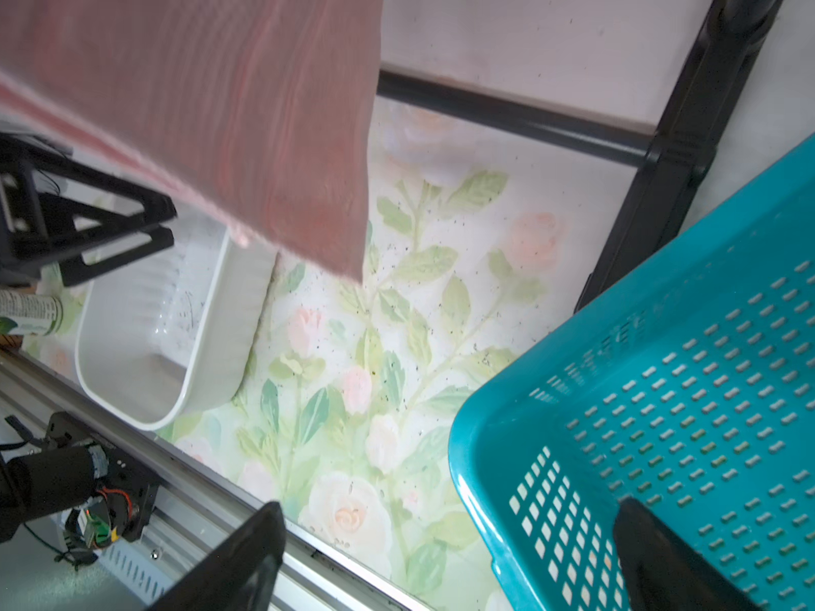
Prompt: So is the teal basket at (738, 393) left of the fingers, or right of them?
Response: right

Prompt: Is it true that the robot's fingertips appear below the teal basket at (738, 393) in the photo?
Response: yes

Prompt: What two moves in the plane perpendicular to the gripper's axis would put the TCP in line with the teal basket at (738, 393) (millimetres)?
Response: 184 right, then 50 down

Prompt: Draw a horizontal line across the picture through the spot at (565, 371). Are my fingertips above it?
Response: no

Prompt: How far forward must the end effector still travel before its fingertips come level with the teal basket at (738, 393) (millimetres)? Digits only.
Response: 116

